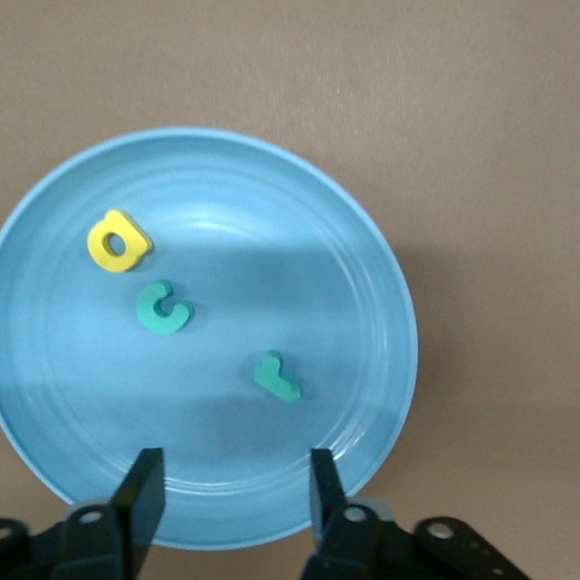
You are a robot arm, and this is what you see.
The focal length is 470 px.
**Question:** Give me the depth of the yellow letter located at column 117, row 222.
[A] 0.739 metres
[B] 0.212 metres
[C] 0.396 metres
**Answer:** [B] 0.212 metres

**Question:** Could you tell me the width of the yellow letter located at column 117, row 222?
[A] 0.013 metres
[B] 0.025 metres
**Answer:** [B] 0.025 metres

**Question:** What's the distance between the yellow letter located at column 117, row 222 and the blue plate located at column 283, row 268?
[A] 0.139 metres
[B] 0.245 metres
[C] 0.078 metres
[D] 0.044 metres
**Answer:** [C] 0.078 metres

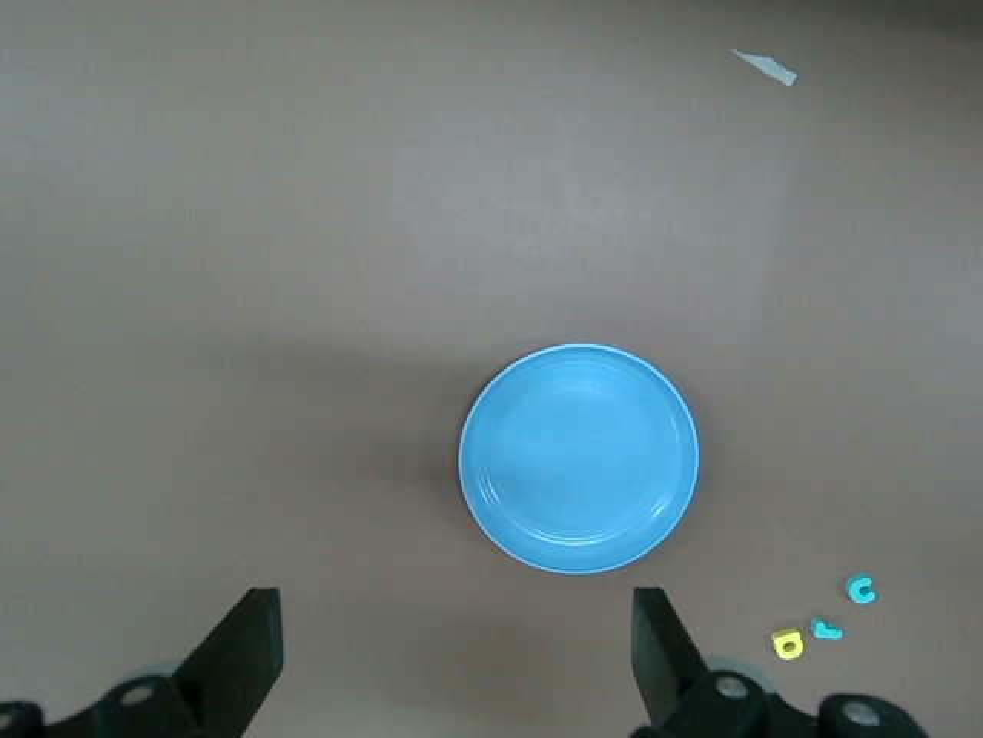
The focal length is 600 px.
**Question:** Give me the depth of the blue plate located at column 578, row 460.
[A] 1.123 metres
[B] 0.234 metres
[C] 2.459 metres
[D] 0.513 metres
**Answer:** [D] 0.513 metres

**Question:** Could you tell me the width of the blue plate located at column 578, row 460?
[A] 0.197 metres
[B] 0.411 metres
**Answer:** [A] 0.197 metres

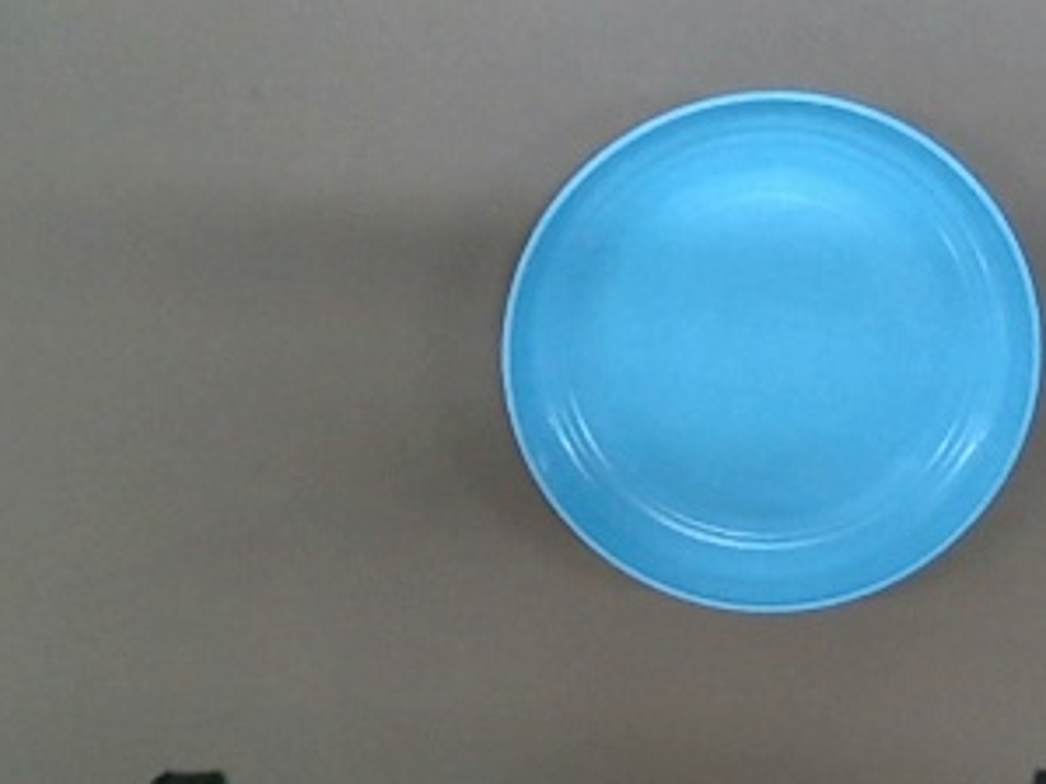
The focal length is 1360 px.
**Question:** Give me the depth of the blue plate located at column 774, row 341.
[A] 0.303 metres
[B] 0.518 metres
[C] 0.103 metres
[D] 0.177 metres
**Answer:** [B] 0.518 metres

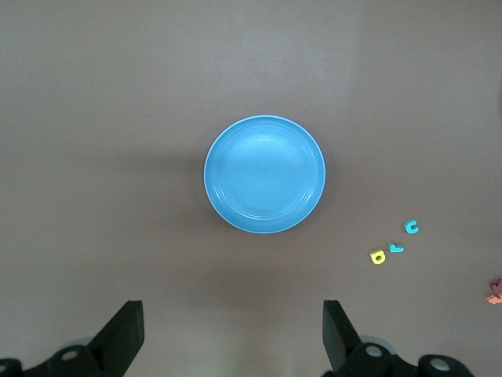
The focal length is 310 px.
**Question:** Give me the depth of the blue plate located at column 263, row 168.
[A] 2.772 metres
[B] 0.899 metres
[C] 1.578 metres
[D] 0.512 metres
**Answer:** [D] 0.512 metres

